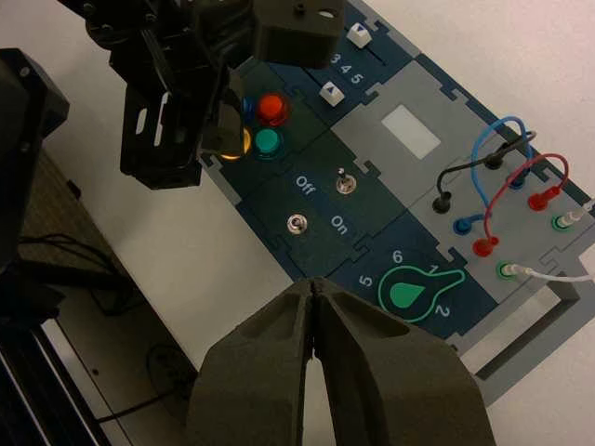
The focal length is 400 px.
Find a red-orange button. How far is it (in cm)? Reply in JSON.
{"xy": [271, 111], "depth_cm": 35.7}
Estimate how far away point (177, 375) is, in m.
0.597
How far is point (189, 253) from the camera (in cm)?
43.4
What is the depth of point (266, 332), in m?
0.092
